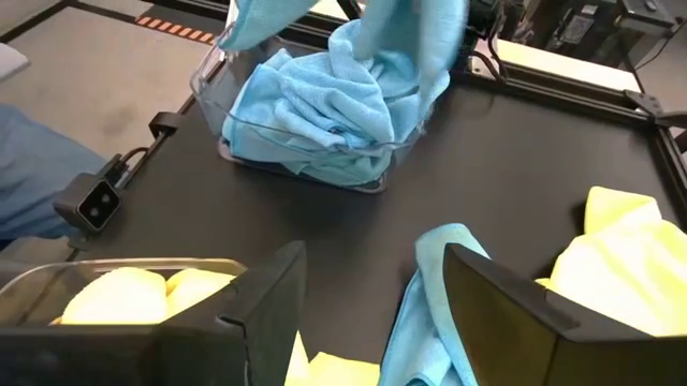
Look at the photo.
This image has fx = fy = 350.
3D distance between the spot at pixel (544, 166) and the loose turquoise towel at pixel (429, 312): 13 in
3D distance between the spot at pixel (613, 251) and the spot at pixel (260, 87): 18 in
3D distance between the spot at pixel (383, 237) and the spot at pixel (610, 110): 20 in
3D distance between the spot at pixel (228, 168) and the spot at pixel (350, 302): 9 in
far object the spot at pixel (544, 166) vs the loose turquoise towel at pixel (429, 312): The spot at pixel (544, 166)
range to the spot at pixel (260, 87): 15 in
